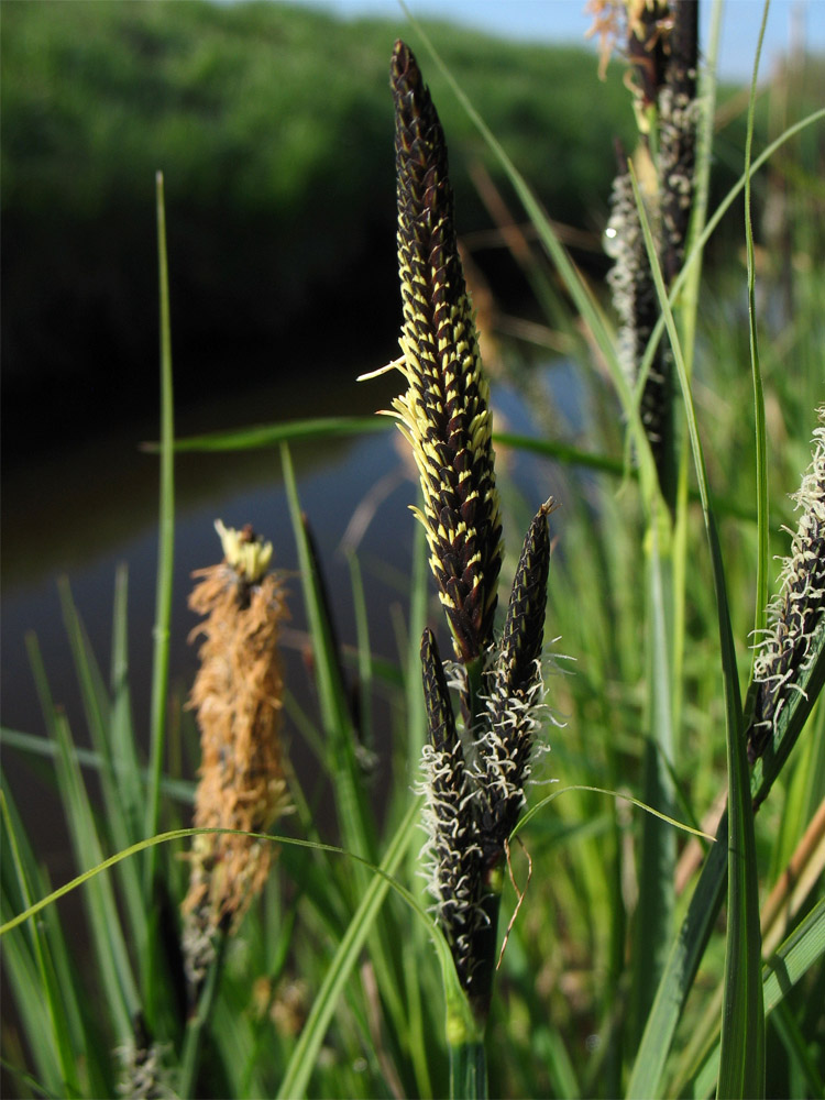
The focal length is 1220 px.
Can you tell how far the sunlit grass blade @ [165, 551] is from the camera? about 12.1 cm
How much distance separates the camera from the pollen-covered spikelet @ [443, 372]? about 7.5 cm
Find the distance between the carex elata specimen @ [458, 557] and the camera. about 7.9 cm
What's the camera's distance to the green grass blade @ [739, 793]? about 7.8 cm
